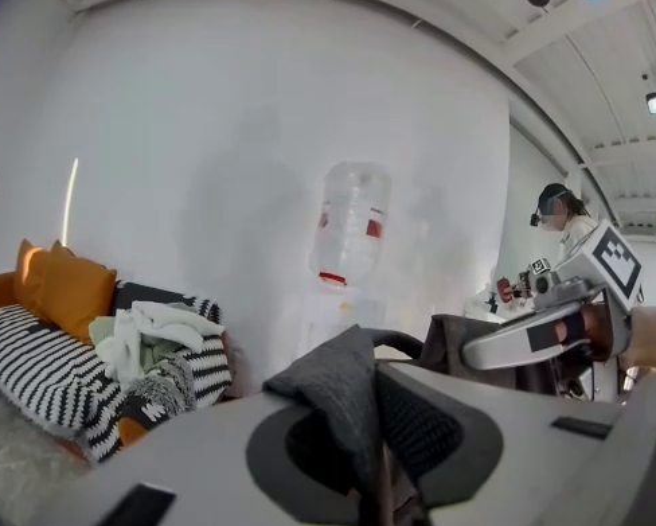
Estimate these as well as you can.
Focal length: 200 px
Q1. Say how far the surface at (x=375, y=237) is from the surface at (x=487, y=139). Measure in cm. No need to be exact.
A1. 123 cm

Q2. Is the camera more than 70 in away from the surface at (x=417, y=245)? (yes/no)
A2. no

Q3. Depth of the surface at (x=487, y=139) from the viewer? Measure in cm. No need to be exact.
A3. 101 cm

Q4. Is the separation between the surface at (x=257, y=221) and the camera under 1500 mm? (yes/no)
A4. yes

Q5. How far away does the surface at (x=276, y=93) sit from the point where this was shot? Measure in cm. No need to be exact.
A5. 83 cm

